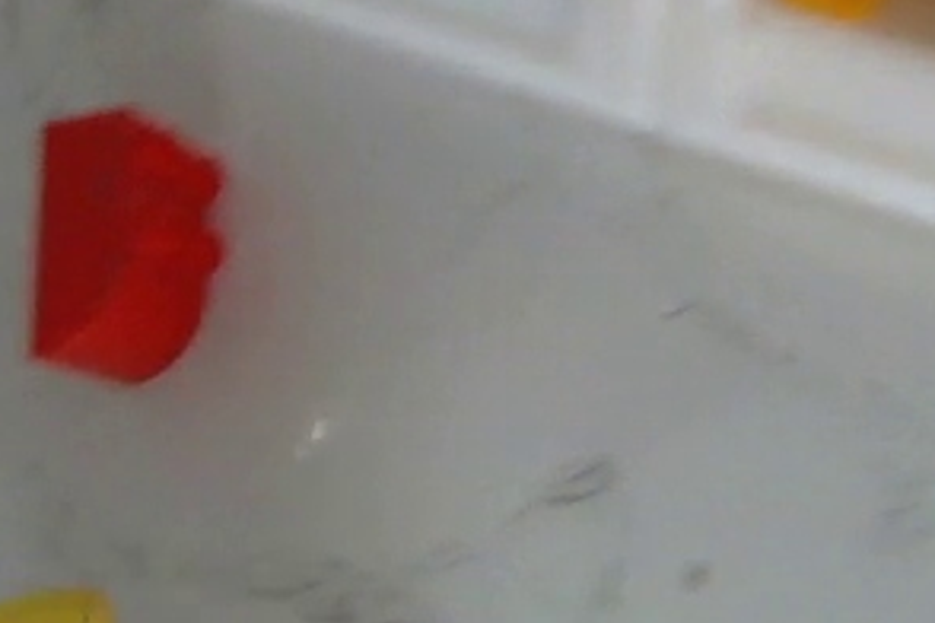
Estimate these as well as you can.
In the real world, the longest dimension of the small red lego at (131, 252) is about 52 mm.
